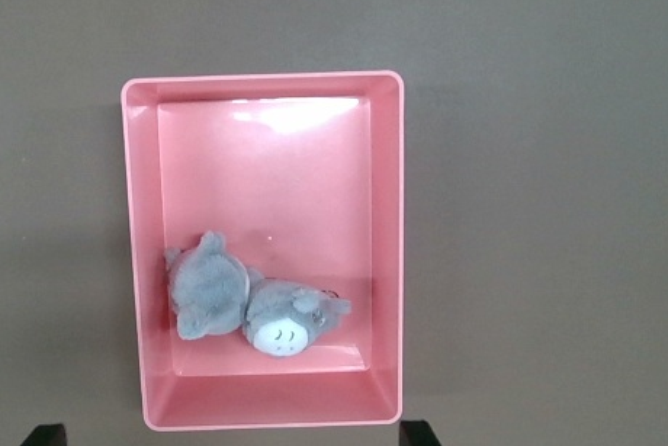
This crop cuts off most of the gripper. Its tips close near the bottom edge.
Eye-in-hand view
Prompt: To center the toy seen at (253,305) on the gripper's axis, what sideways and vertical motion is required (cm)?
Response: left by 0.2 centimeters / down by 6.1 centimeters

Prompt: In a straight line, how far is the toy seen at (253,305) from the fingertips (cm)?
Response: 38.5 centimeters

